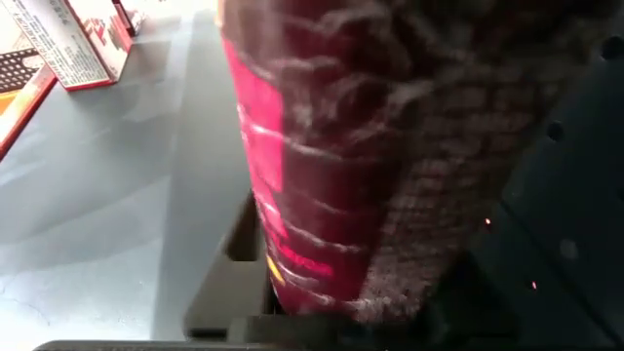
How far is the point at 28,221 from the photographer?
208mm

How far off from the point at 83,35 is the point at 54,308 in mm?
240

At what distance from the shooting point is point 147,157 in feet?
0.80

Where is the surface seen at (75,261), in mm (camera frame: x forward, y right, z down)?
(186, -138, 50)

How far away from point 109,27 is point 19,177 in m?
0.19

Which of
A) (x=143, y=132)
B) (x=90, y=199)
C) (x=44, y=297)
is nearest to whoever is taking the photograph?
(x=44, y=297)

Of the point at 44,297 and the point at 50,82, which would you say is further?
the point at 50,82

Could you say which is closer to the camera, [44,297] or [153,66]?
[44,297]

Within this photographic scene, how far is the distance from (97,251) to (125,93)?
180 millimetres

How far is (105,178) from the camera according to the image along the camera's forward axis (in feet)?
0.76

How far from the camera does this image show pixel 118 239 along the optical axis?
0.640ft

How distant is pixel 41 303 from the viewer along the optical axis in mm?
171

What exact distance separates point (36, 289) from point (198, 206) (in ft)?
0.31

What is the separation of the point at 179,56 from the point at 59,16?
0.351 feet

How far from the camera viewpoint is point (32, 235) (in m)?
0.20

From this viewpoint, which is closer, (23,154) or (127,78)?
(23,154)

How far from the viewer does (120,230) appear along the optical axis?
19.9 cm

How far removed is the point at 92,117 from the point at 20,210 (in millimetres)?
103

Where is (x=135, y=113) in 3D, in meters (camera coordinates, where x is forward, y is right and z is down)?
(0.284, -0.157, -0.056)

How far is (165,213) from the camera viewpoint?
0.21 meters

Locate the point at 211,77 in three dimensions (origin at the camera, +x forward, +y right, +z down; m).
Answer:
(0.315, -0.099, -0.097)

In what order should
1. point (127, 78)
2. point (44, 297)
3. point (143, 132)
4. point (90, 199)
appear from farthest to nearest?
point (127, 78)
point (143, 132)
point (90, 199)
point (44, 297)

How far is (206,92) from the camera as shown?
11.75 inches
